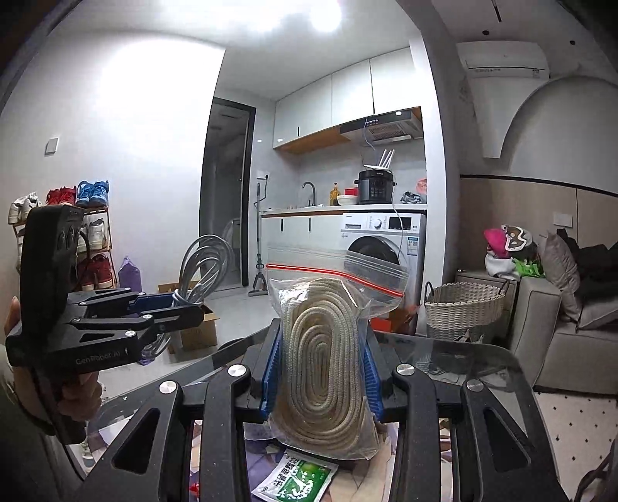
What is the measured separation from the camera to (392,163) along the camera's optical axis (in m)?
1.931

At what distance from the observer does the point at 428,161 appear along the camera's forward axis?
47.95 inches

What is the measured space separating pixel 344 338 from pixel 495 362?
1.864ft

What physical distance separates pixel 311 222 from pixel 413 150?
1111 millimetres

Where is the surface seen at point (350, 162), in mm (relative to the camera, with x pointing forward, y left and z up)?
(2227, -298, 1074)

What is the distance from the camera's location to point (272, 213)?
2.381 metres

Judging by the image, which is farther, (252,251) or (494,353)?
(252,251)

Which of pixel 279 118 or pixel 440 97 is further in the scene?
pixel 279 118

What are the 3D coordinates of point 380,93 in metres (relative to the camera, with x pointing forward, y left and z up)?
(1.489, -0.477, 1.409)

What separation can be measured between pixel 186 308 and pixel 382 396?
6.24 inches

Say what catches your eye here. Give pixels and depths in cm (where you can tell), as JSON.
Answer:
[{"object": "wicker basket", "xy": [464, 309], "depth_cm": 95.2}, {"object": "green-and-white packet", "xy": [297, 479]}]

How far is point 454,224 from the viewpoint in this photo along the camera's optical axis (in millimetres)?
1369

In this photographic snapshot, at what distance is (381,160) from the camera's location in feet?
5.363

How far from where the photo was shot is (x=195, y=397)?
6.2 centimetres

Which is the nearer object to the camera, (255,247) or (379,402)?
(379,402)

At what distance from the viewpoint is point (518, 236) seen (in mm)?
1132

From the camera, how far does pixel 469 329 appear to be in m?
0.957

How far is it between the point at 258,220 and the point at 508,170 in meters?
2.430
